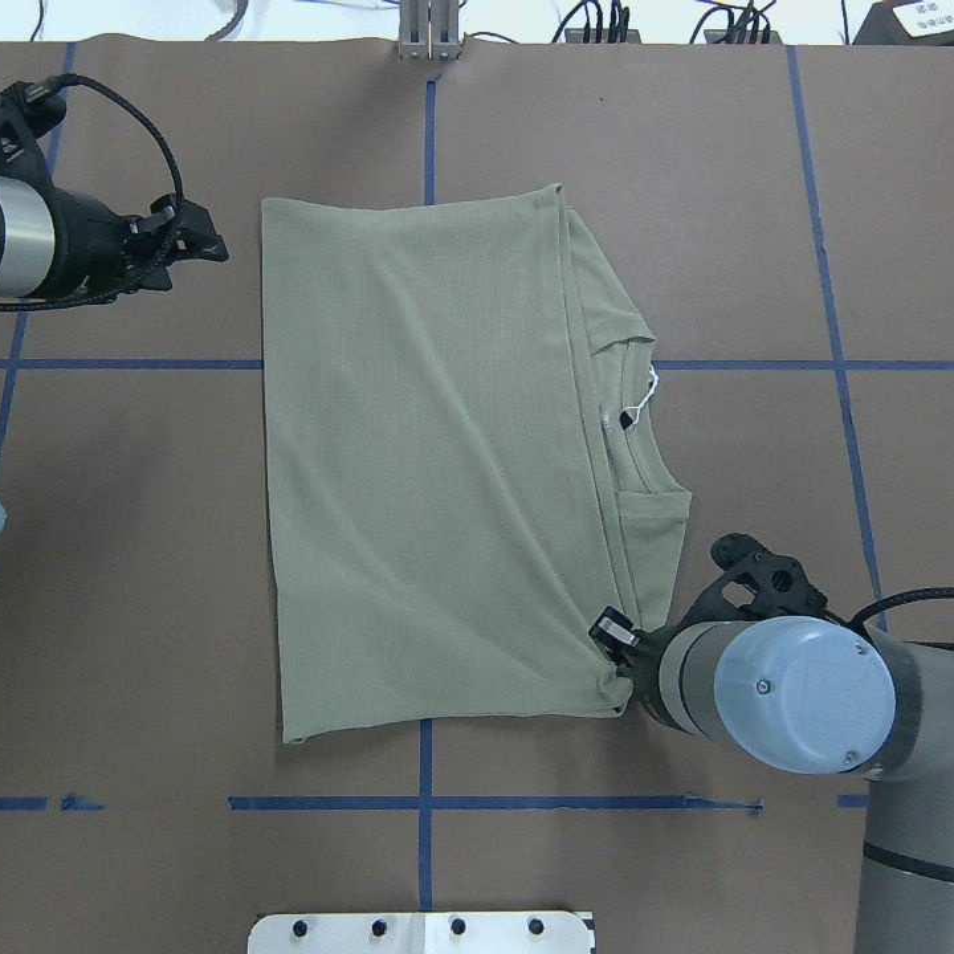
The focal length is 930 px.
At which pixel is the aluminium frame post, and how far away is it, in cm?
(427, 29), 99.0 cm
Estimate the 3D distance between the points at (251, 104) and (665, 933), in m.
0.903
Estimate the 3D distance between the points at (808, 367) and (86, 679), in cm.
72.3
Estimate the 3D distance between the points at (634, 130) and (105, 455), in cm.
64.2
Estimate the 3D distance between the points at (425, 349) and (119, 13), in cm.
69.5
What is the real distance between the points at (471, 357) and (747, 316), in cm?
28.3
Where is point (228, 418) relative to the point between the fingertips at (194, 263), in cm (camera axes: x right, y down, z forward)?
0.1, 12.1, 11.5
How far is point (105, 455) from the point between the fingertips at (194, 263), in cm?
21.2
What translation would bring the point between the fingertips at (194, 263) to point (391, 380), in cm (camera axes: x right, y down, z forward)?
15.6, 8.6, 11.7
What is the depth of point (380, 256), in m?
0.910
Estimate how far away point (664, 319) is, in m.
0.920
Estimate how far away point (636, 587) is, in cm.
81.7
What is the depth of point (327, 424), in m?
0.865
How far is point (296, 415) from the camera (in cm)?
86.2
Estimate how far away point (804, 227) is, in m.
0.960
